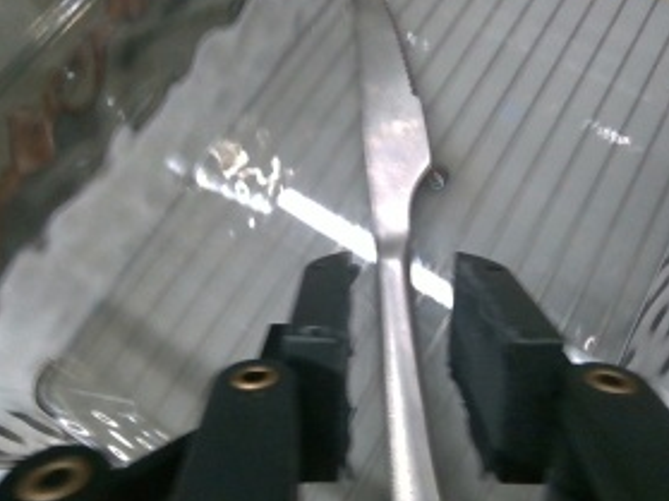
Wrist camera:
| depth reading for the spot at pixel (466, 224) | 16.8 centimetres |
| camera-to-spot at pixel (622, 118) distance | 17.6 centimetres |
| the spot at pixel (104, 305)–the spot at pixel (250, 145) distance | 7.3 centimetres |
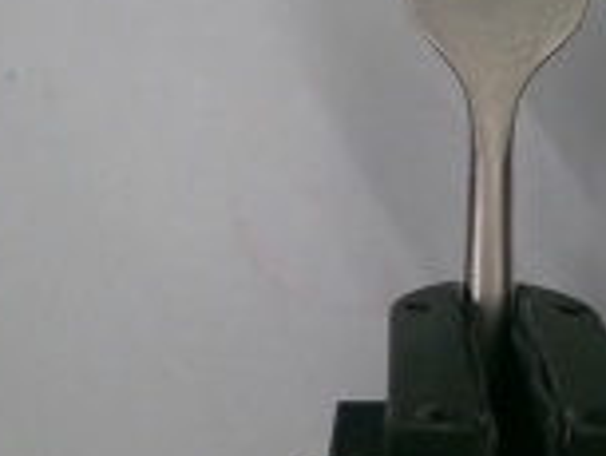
| depth reading for the spot at pixel (9, 200) | 14.3 centimetres |
| camera-to-spot at pixel (17, 228) distance | 14.2 centimetres |
| the spot at pixel (9, 200)–the spot at pixel (497, 220) distance | 8.1 centimetres |
